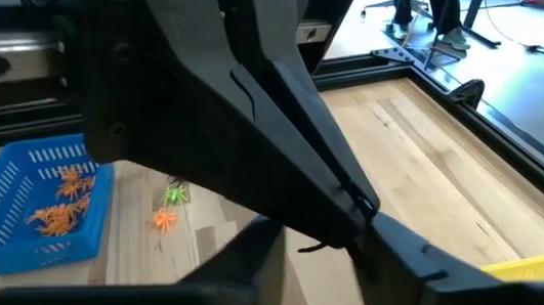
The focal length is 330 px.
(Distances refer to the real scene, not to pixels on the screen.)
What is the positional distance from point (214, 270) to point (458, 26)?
3370mm

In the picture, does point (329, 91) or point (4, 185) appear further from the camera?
point (329, 91)

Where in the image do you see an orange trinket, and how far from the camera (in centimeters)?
[166, 220], 37.2 centimeters

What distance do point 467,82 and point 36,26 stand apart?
0.564 metres

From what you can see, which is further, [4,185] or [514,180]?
[514,180]

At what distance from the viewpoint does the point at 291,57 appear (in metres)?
0.101

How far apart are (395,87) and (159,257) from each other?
0.460m

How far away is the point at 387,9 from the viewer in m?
3.213

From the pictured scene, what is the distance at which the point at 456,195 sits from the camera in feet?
1.259

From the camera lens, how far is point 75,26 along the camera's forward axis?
0.076m

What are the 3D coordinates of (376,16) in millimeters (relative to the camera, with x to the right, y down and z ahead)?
(995, -1288, 3121)

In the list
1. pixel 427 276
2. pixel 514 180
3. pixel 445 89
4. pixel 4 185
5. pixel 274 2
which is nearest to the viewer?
pixel 427 276

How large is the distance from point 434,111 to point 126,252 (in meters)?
0.473

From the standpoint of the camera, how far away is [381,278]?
0.076m

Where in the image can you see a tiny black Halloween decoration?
(312, 248)

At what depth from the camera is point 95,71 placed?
0.258ft

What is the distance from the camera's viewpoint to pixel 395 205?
0.378 metres

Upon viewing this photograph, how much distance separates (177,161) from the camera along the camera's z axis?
0.322 feet

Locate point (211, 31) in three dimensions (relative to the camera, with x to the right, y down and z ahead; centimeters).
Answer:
(-1.5, -3.0, 8.4)

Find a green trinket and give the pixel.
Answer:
(175, 191)
